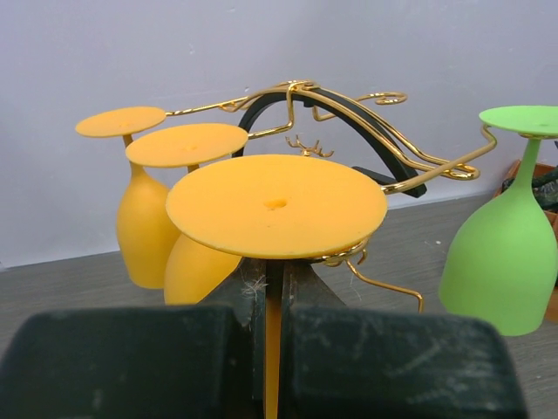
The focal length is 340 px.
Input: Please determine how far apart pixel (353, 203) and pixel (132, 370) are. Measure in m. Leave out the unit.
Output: 0.10
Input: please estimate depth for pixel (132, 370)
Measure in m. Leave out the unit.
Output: 0.03
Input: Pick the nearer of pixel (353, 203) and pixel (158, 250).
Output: pixel (353, 203)
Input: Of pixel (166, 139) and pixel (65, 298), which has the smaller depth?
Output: pixel (166, 139)
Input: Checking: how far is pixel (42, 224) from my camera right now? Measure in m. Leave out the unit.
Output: 0.54
